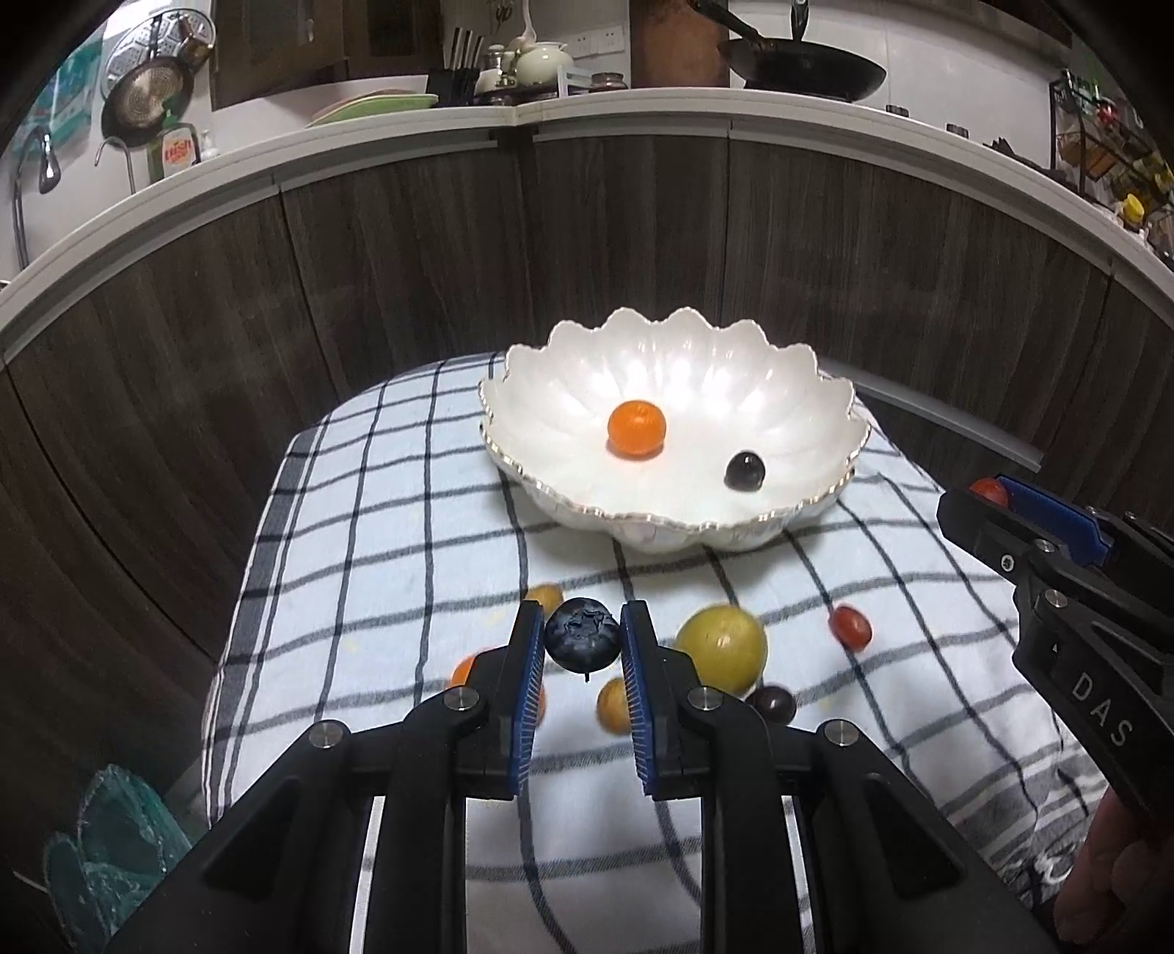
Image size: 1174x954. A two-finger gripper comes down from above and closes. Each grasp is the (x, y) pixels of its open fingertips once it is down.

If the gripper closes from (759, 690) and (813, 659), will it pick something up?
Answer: No

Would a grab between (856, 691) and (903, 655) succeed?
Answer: No

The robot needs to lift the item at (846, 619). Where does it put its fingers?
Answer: [[844, 671], [851, 594]]

